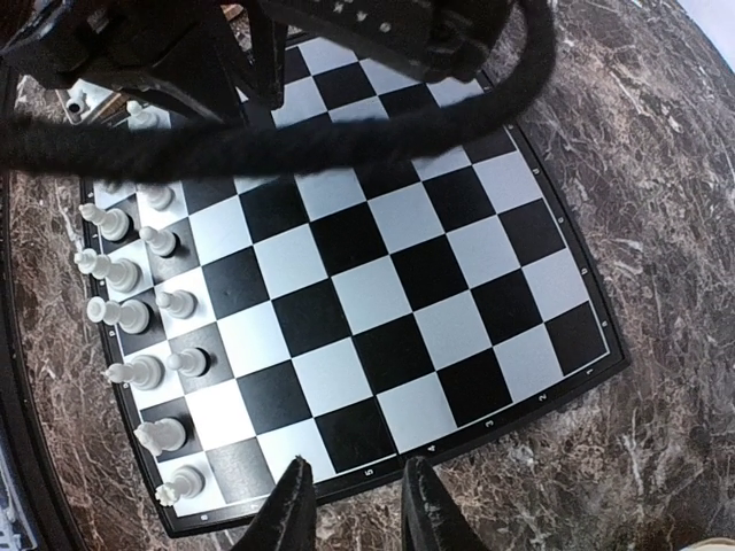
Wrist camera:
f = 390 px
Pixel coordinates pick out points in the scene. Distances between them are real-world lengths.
Between the spot at pixel 22,257 and the spot at pixel 608,535, the distance is forty-six centimetres.
Between the spot at pixel 64,115 and the spot at pixel 493,330, the distance is thirty-six centimetres.
Between the spot at pixel 219,418 and the spot at pixel 620,132, the distance is thirty-two centimetres.
Looking at the spot at pixel 64,115 and the spot at pixel 608,535, the camera sits closer to the spot at pixel 608,535.
The nearer to the camera, of the spot at pixel 219,418 and the spot at pixel 620,132, is the spot at pixel 219,418.
The camera's distance to the spot at pixel 493,330 comes out to nineteen centimetres.
From the lens, the spot at pixel 22,257 is about twenty-three centimetres away.
